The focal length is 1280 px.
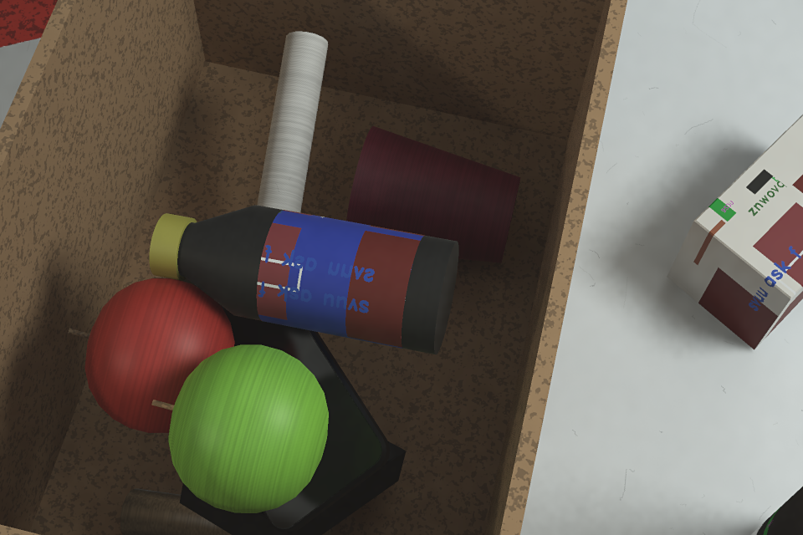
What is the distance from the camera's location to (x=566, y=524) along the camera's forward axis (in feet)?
2.36

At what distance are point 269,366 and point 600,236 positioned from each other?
1.065 feet

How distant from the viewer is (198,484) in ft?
1.75

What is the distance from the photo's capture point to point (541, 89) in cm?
78.5

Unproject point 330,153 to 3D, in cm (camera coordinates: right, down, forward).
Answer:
(-4.5, -7.3, 81.8)

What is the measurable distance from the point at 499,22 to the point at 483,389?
0.699 ft

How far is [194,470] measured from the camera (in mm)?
529

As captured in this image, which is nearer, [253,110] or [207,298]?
[207,298]

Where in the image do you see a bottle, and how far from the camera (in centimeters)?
(315, 273), 56.5 centimeters

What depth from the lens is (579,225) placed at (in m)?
0.55

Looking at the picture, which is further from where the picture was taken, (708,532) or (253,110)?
(253,110)

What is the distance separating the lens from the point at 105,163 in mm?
695

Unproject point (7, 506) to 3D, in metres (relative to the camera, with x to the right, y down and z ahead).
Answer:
(-0.204, 0.124, 0.663)

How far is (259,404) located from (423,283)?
3.57 inches

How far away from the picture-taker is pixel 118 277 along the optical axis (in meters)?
0.76

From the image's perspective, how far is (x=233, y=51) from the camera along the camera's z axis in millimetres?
828

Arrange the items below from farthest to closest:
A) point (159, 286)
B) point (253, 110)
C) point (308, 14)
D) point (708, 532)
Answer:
point (253, 110), point (308, 14), point (708, 532), point (159, 286)

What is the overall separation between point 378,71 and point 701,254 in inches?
9.14
